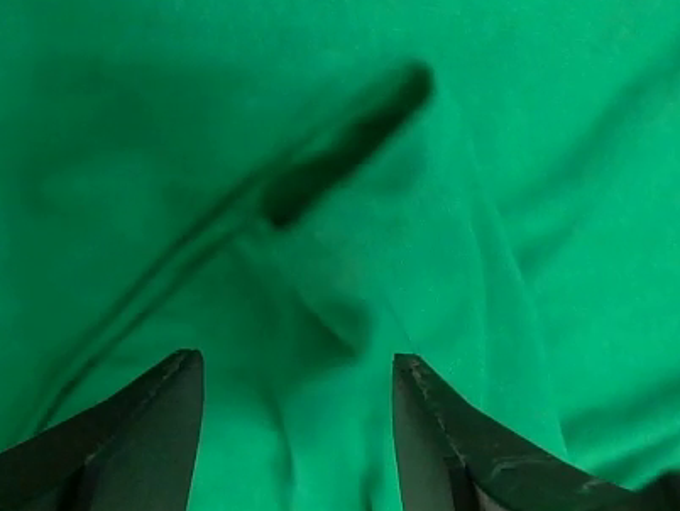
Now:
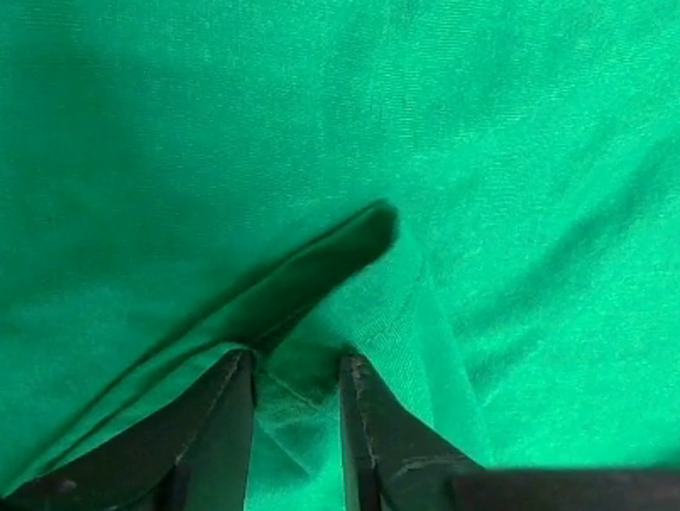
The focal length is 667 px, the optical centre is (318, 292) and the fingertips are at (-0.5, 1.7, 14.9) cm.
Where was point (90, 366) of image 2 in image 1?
[127, 250]
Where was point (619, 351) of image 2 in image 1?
[674, 234]
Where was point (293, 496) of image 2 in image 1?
[340, 385]
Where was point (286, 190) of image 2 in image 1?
[315, 45]
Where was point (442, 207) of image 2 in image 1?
[478, 62]
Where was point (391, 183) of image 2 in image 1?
[424, 33]
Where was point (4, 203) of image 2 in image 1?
[27, 67]
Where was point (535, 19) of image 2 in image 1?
out of view
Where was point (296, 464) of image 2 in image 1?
[343, 343]
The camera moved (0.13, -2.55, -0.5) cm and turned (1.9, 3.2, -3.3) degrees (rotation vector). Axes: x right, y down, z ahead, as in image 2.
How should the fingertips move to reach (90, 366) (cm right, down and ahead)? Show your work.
In image 1: (127, 250)
Lens distortion: small
Corrected for the turn = (127, 250) rotated by (-1.9, -3.2, 3.3) degrees = (89, 259)
Disparity in y = 259 - 366 = -107 px
Pixels from centre = 259 - 292 = -33 px
Depth = (focal length * move down - pixels from centre * move ahead) / disparity = (667 * (-2.55) - (-33) * (-0.5)) / (-107) = (-1700.85 - 16.5) / (-107) = -1717.35 / (-107) = 16.1 cm
Right of the camera = (x - centre x) * depth / focal length = (90 - 318) * 16.1 / 667 = -5.5 cm
Down from the camera = (y - centre y) * depth / focal length = (366 - 292) * 16.1 / 667 = 1.8 cm
From the fingertips = (right, down, depth) - fingertips = (-5.5, 1.8, 16.1) - (-0.5, 1.7, 14.9) = (-5.0, 0.1, 1.2) cm
If I closed now, would that point be between the fingertips? no
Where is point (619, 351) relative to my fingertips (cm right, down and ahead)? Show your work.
In image 1: (674, 234)
Lens distortion: small
Corrected for the turn = (674, 234) rotated by (-1.9, -3.2, 3.3) degrees = (629, 276)
Disparity in y = 276 - 351 = -75 px
Pixels from centre = 276 - 292 = -16 px
Depth = (focal length * move down - pixels from centre * move ahead) / disparity = (667 * (-2.55) - (-16) * (-0.5)) / (-75) = (-1700.85 - 8) / (-75) = -1708.85 / (-75) = 22.8 cm
Right of the camera = (x - centre x) * depth / focal length = (619 - 318) * 22.8 / 667 = 10.3 cm
Down from the camera = (y - centre y) * depth / focal length = (351 - 292) * 22.8 / 667 = 2.0 cm
From the fingertips = (right, down, depth) - fingertips = (10.3, 2.0, 22.8) - (-0.5, 1.7, 14.9) = (10.8, 0.3, 7.9) cm
If I closed now, would that point be between the fingertips? no
